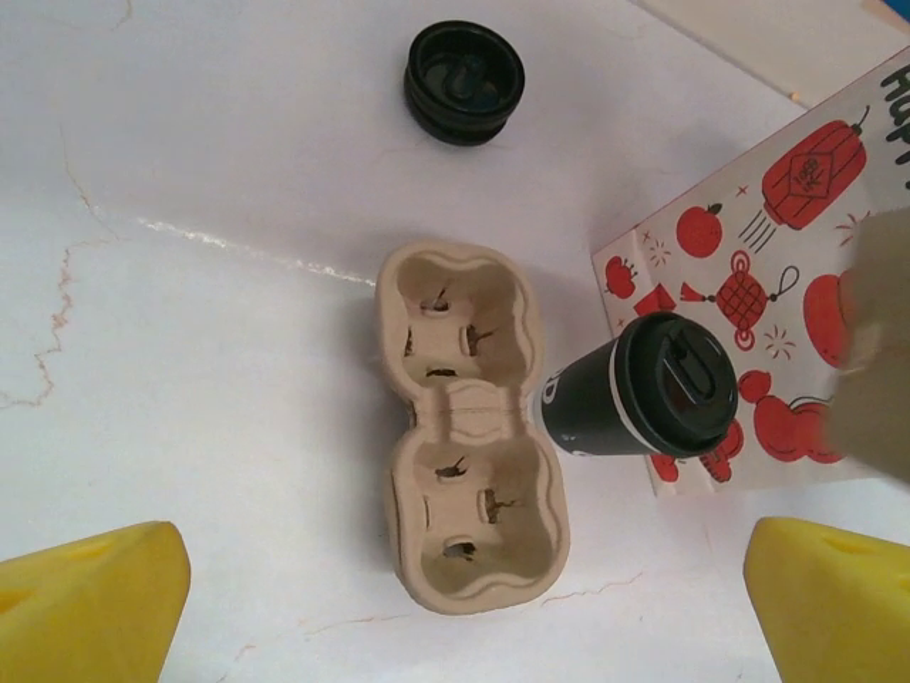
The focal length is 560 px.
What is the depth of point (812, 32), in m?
0.721
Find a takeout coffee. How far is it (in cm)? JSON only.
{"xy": [640, 406], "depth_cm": 31.0}
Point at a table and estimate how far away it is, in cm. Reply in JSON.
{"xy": [213, 356], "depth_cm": 31.9}
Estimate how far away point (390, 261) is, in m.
0.326
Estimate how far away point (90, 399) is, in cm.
28.4
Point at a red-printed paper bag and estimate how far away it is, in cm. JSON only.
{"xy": [768, 269], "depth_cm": 34.6}
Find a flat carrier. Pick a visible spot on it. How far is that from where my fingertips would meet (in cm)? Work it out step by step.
Where the fingertips would meet: at (465, 548), depth ≈ 9.4 cm
Flat carrier: at (469, 441), depth ≈ 31.7 cm
Forward = object depth - fingertip depth = 31.7 - 9.4 = 22.3 cm
Right of the fingertips ≈ 0.6 cm
Down from the fingertips ≈ 2.2 cm
Straight-line distance = sqrt(forward^2 + right^2 + down^2) = sqrt(22.3^2 + 0.6^2 + 2.2^2) = 22.4 cm
